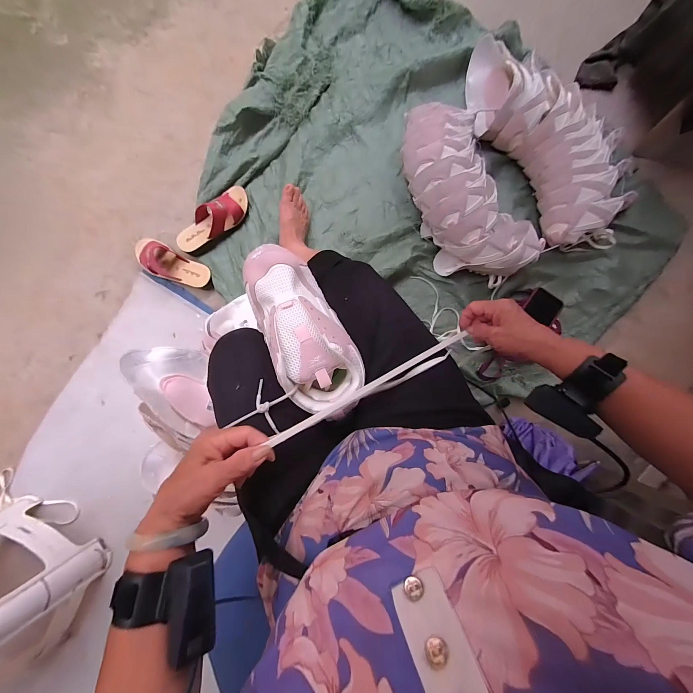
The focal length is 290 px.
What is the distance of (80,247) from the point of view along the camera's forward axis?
0.79 m

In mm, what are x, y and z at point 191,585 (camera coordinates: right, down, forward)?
(-120, 185, 227)

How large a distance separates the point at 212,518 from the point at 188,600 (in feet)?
1.38

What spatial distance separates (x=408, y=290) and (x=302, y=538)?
637 millimetres

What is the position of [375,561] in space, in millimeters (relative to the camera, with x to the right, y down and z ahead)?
(21, 156, 212)

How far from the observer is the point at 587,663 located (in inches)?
5.31

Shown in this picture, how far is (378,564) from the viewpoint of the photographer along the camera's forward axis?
209mm

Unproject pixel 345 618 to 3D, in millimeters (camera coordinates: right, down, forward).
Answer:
(0, 175, 189)

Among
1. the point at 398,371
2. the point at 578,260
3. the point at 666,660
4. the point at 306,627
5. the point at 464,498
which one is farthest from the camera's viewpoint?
the point at 578,260

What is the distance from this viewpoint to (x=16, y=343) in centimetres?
77.1

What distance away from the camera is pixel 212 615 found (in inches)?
9.39

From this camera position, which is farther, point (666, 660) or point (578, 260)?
point (578, 260)

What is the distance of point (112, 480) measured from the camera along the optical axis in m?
0.78

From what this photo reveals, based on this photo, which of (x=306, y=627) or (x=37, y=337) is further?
(x=37, y=337)

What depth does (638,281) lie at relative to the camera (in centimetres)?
77.4

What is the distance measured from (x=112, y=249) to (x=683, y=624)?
1.10 m

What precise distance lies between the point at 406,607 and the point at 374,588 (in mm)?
23

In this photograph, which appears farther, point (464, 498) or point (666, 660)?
point (464, 498)

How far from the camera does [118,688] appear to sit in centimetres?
22.3

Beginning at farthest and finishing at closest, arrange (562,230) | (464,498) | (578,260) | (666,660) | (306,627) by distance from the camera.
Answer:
(578,260), (562,230), (464,498), (306,627), (666,660)

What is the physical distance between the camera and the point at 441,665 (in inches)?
6.28

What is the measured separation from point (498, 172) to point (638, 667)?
0.94 metres

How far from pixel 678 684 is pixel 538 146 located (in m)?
0.93
